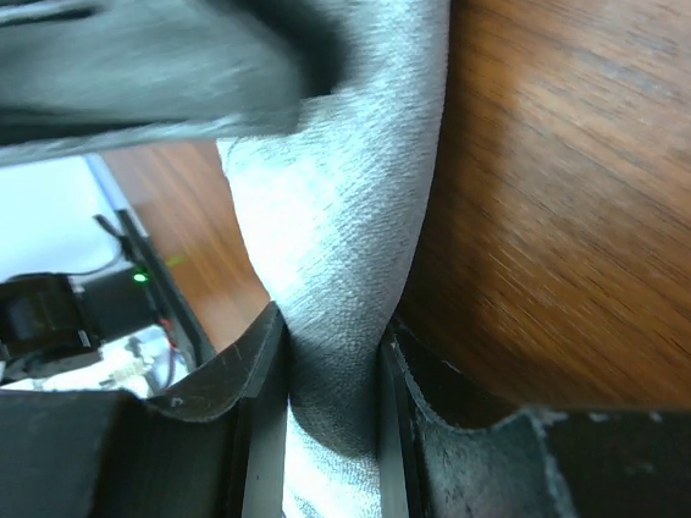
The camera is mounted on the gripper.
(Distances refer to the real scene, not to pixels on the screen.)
| straight-line distance the point at (226,235) to the point at (388,182) | 178 mm |
| the point at (226,235) vs the point at (601,286) depth delta | 173 mm |
| 3D dist the point at (143,61) to the point at (601,286) | 87 mm |
| the point at (388,182) depth value | 99 mm |
